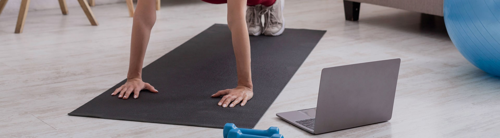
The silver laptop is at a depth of 7.3ft.
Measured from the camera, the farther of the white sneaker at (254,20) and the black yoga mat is the white sneaker.
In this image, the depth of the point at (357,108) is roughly 7.4ft.
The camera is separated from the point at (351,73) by 7.2ft.
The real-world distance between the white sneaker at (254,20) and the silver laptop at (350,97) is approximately 5.4ft.
